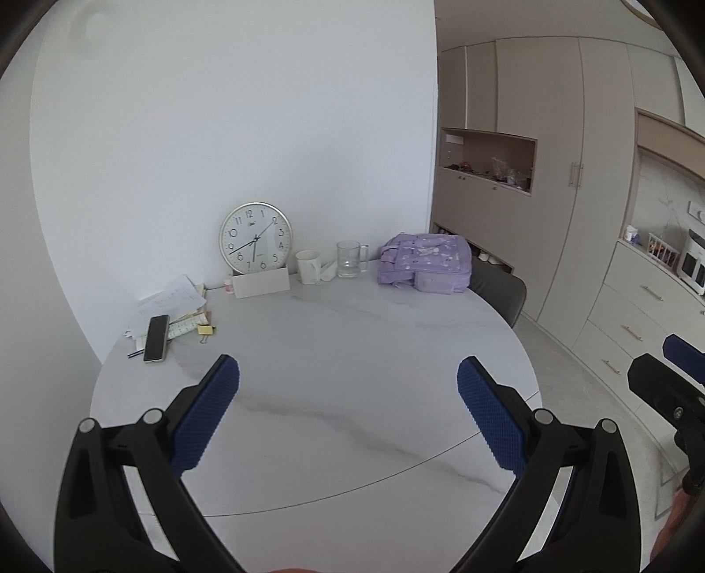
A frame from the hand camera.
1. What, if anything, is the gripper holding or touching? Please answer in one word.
Nothing
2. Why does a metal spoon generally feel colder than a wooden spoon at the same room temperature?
Metal conducts heat away from the hand more quickly than wood does.
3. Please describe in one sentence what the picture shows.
A gripper with blue pads is positioned over a white marble-patterned table, on which several everyday items are arranged near a white wall, with pale cabinets visible to the right.
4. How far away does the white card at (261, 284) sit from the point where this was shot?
86.5 cm
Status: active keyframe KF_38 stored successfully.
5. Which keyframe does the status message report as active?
Keyframe KF_38
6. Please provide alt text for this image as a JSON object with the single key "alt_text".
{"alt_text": "Wide-angle view past two gripper fingers of a white marble-patterned table with a round clock, mugs, papers, a phone and a purple bundle."}
